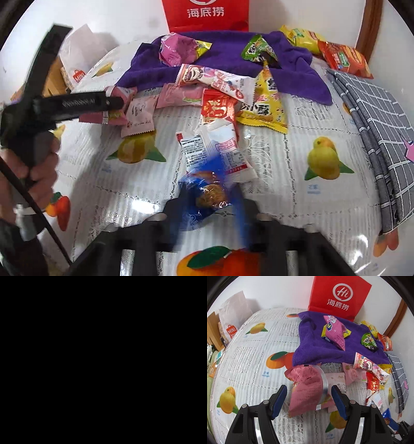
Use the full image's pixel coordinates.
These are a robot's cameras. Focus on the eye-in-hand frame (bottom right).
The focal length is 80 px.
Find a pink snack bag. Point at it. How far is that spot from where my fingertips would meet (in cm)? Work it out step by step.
Where the fingertips would meet: pixel (308, 386), depth ≈ 13.1 cm
Pink snack bag: pixel (306, 385), depth ≈ 10.1 cm
Forward = object depth − fingertip depth = 10.1 − 13.1 = -3.0 cm
Right of the fingertips ≈ -0.3 cm
Down from the fingertips ≈ -0.8 cm
Straight-line distance = √(forward² + right² + down²) = √((-3.0)² + (-0.3)² + (-0.8)²) = 3.1 cm
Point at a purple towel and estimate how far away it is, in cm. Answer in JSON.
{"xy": [310, 343], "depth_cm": 15.5}
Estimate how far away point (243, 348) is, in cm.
16.3
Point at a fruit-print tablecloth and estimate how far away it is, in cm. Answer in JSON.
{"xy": [252, 358], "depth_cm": 15.4}
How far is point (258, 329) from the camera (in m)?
0.209
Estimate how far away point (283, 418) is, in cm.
10.6
